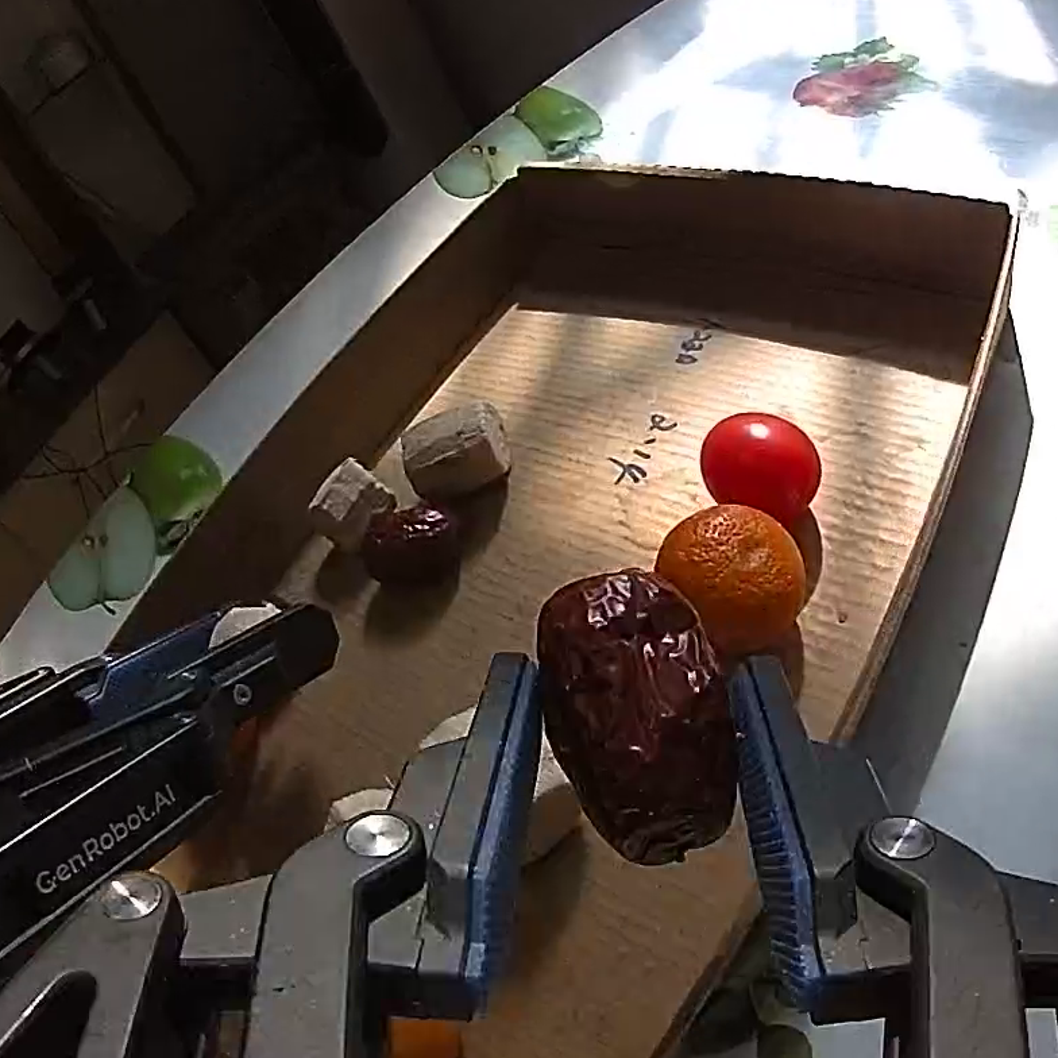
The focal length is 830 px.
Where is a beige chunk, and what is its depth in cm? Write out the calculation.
Pixel: (455, 452)
Edge pixels: (405, 468), (506, 434)
Apparent size = √((506 - 405)² + (468 - 434)²) = 107 px
Real size ≈ 3.3 cm
Depth = focal length × real size / apparent size = 830 × 3.3 / 107 = 25.6 cm
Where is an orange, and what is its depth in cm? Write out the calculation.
Pixel: (733, 563)
Edge pixels: (693, 515), (786, 636)
Apparent size = √((786 - 693)² + (636 - 515)²) = 153 px
Real size ≈ 3.6 cm
Depth = focal length × real size / apparent size = 830 × 3.6 / 153 = 19.5 cm
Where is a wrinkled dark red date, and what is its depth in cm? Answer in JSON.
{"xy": [636, 697], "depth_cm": 11.2}
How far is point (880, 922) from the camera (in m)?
0.07
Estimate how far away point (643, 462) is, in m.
0.25
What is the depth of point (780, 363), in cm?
26.1
